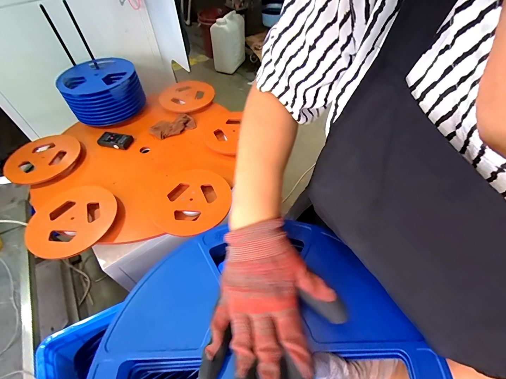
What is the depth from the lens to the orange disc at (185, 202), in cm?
90.0
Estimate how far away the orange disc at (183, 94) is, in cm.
128.7
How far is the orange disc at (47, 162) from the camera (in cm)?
106.2
